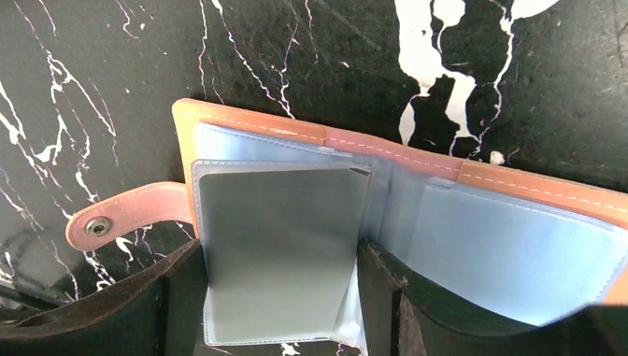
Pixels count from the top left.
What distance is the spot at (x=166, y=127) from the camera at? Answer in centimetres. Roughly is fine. It's 16 centimetres away.
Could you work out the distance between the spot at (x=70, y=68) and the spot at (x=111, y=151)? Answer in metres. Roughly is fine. Best guess: 0.04 metres.
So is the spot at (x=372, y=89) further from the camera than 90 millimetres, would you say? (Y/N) Y
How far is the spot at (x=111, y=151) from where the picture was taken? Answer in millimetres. Close to 183 millimetres.
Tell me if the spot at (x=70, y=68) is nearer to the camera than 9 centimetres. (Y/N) N
